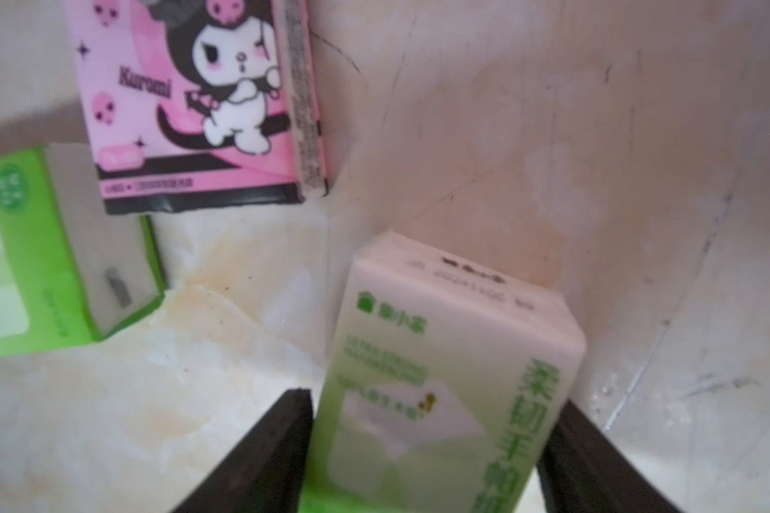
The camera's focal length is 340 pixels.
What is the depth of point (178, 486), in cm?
13.1
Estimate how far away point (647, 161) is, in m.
0.085
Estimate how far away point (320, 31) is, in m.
0.095
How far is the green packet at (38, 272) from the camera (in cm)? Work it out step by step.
Actual size ≈ 5.1 cm
Opposite edges: (20, 151), (50, 349)
Size in pixels = √((50 - 20)² + (349 - 151)²) = 200 px
Distance = focal length · actual size / size in pixels = 340 · 5.1 / 200 = 8.7 cm
